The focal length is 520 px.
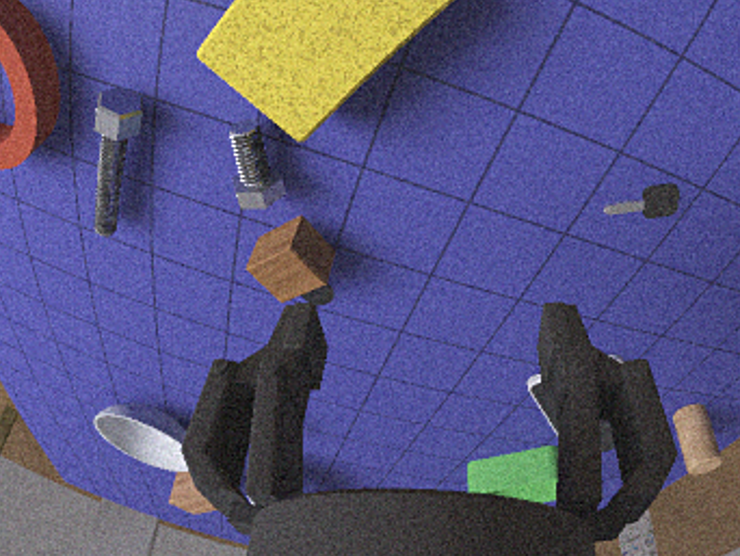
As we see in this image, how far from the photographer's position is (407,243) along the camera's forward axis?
0.30 metres

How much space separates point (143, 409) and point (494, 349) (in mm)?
344

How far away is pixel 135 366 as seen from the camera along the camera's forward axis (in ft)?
1.48

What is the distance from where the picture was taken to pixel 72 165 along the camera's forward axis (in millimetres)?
293

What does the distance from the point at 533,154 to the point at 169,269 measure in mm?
249

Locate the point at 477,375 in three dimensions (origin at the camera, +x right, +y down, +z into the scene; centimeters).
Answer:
(7.9, 7.5, 38.5)

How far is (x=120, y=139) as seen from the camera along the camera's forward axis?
0.805ft

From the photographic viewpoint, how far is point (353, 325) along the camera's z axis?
0.36m

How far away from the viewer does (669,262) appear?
0.28 meters

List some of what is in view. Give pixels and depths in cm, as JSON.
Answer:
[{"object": "key", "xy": [650, 202], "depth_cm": 25.0}, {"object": "bolt", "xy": [254, 167], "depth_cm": 25.2}, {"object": "coin", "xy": [319, 295], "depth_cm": 33.7}, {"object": "sponge", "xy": [329, 9], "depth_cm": 17.7}, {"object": "cylinder", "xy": [697, 440], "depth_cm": 37.3}, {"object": "block", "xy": [291, 260], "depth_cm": 27.9}]

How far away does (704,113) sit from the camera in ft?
0.69

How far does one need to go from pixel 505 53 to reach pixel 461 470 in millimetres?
431

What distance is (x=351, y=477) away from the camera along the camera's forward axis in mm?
555

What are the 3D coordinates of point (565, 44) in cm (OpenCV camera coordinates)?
(8.4, -10.3, 20.1)
